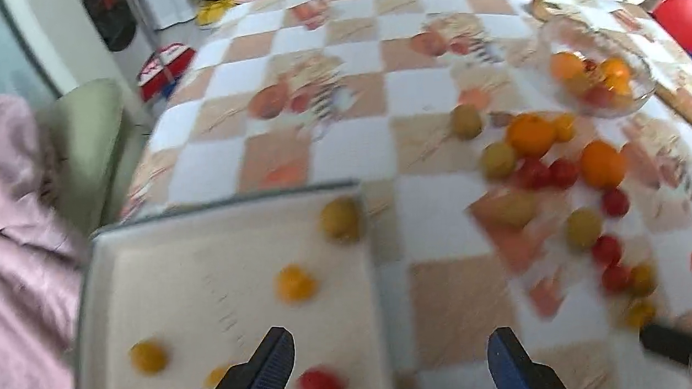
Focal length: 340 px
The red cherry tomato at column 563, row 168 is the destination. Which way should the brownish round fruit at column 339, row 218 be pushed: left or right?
Right

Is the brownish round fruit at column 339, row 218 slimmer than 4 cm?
Yes

